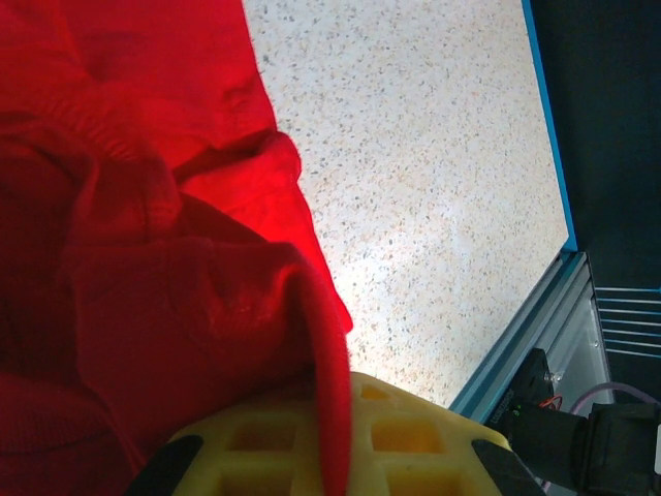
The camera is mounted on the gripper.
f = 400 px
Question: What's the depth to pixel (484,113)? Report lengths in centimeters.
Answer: 38.9 centimeters.

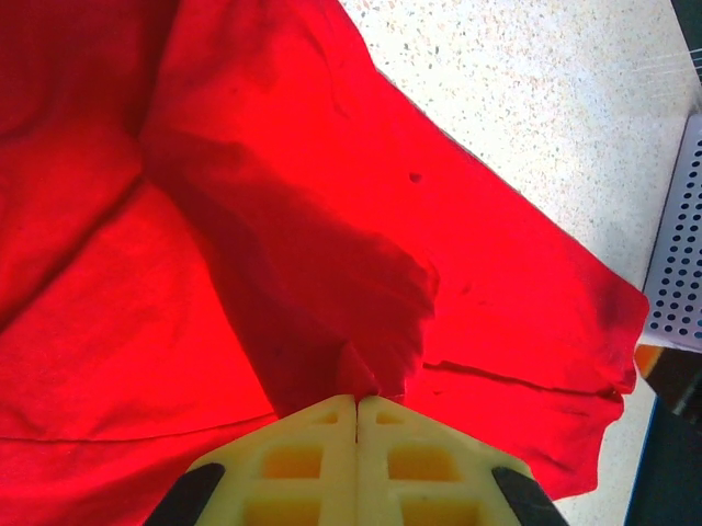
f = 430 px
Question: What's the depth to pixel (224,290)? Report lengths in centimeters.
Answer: 17.3 centimeters.

